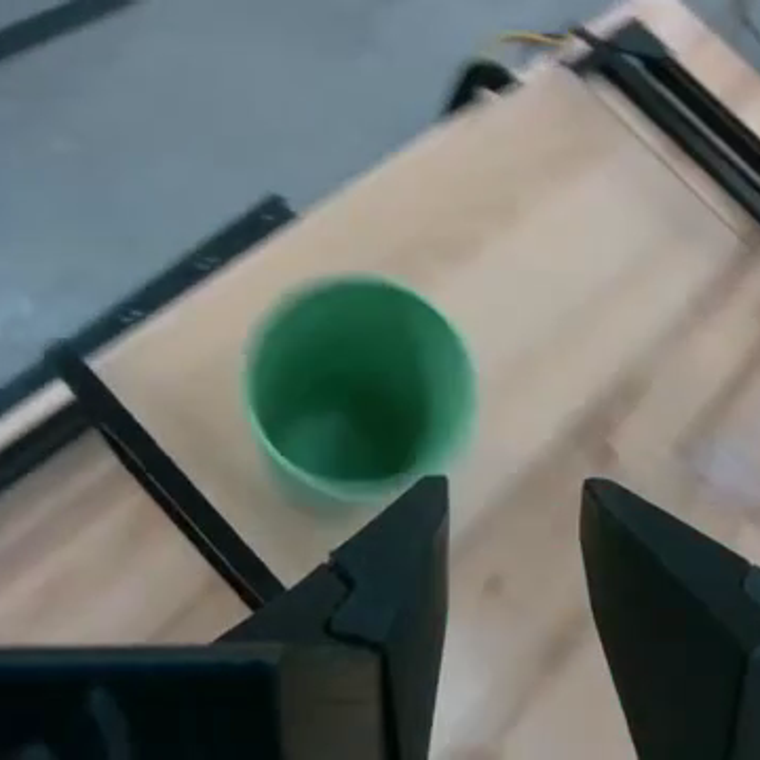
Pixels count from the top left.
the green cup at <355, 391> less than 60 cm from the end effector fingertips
Yep
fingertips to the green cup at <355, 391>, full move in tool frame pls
Left by 6.1 cm, down by 6.4 cm, forward by 22.7 cm
